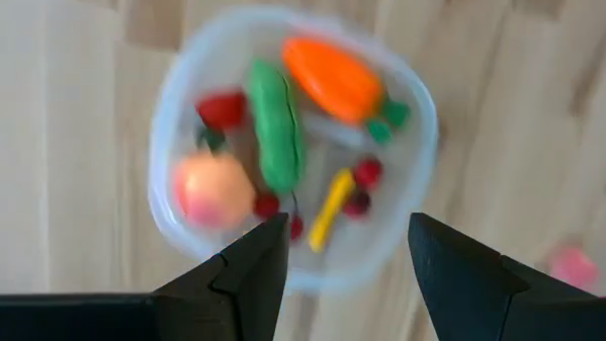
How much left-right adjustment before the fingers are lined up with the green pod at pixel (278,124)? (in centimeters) Something like 4.0 centimeters left.
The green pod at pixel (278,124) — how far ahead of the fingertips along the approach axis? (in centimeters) Roughly 10.6 centimeters.
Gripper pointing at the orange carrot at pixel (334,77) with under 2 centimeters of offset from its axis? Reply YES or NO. NO
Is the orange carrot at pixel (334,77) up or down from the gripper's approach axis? Go up.
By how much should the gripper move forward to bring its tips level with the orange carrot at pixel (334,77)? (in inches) That'd be 4.3 inches.
